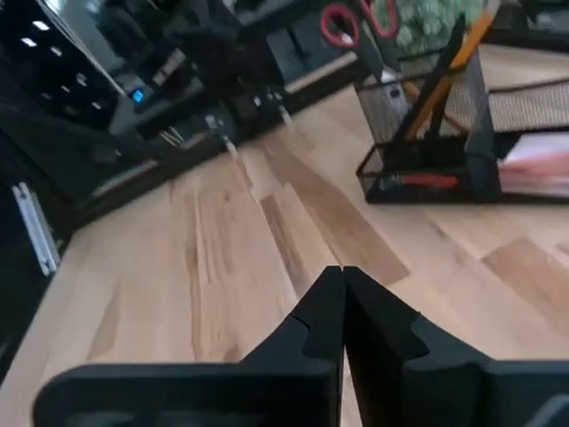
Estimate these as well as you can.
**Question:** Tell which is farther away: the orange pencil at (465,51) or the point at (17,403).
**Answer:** The point at (17,403).

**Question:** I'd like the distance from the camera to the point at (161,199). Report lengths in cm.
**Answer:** About 61.9 centimetres.

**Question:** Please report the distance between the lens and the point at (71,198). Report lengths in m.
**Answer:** About 0.680 metres.

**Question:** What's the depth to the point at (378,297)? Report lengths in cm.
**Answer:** About 8.2 centimetres.

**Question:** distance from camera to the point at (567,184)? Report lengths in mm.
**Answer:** About 263 millimetres.

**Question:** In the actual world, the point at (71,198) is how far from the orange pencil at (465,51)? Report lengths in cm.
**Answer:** About 64.7 centimetres.

